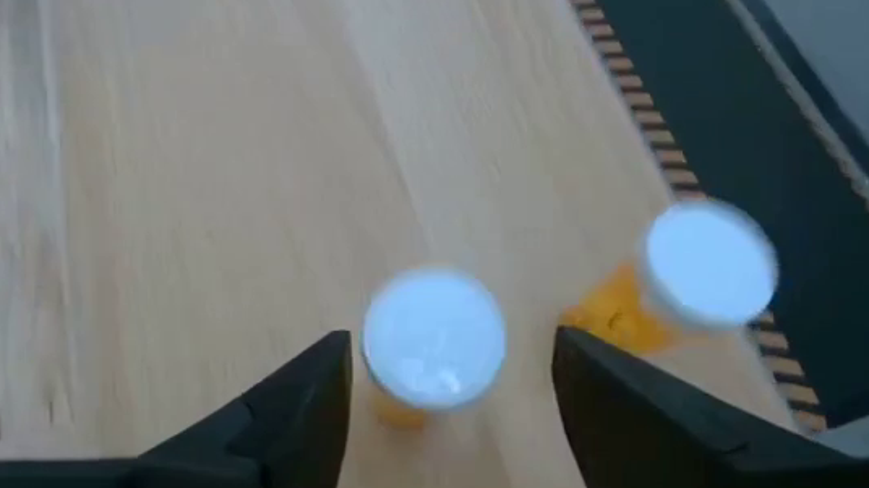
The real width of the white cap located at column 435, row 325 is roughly one inch.
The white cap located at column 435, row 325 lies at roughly four inches from the camera.
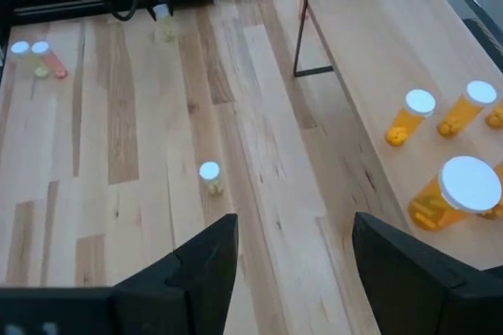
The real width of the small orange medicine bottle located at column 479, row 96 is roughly one inch.
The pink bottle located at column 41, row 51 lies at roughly twenty inches from the camera.
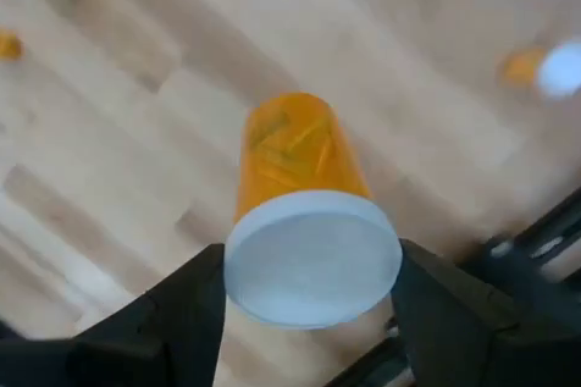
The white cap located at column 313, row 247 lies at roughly four inches from the camera.
